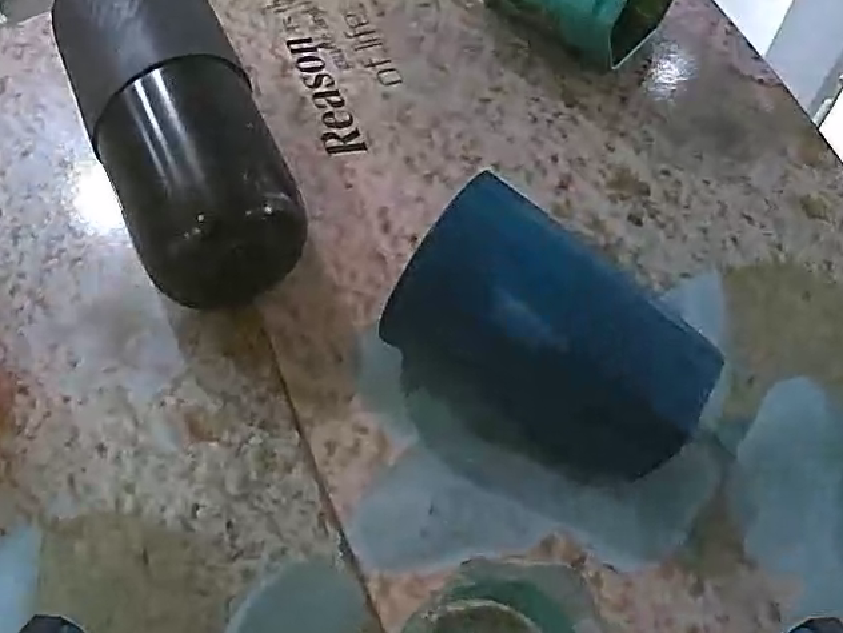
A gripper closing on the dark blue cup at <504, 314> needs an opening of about 115 millimeters.
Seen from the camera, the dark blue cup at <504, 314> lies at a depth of 278 millimeters.
